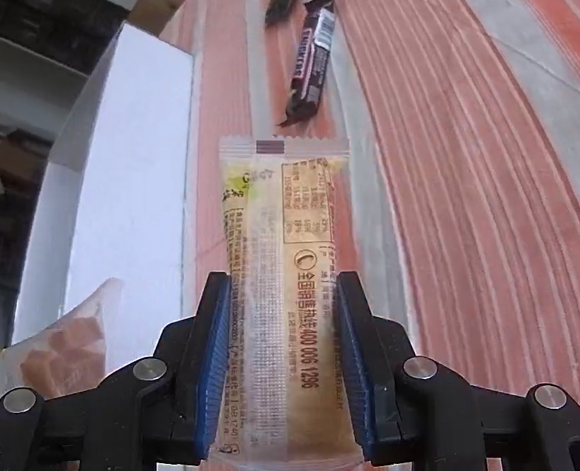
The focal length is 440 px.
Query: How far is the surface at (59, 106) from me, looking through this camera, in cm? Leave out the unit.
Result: 403.2
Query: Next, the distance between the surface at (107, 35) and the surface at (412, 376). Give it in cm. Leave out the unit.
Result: 361.9
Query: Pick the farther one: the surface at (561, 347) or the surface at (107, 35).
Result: surface at (107, 35)
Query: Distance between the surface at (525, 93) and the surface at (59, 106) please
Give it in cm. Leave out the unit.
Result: 479.8
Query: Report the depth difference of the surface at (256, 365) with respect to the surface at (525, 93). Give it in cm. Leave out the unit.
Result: -5.3
